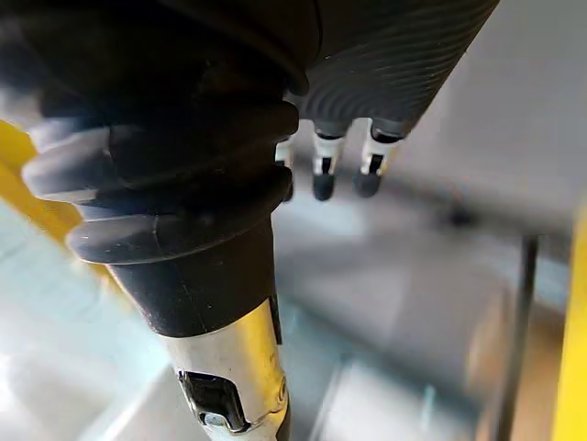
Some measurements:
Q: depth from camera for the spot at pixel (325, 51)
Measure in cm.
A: I'd say 6.9 cm.
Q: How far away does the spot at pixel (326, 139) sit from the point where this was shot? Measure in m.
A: Around 0.150 m.
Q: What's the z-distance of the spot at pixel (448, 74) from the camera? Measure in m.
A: About 0.088 m from the camera.
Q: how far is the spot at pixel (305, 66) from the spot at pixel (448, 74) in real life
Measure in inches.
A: ~2.1 in
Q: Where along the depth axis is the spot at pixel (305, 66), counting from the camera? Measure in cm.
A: The spot at pixel (305, 66) sits about 6.5 cm away.
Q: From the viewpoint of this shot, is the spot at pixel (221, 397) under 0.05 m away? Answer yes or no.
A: no
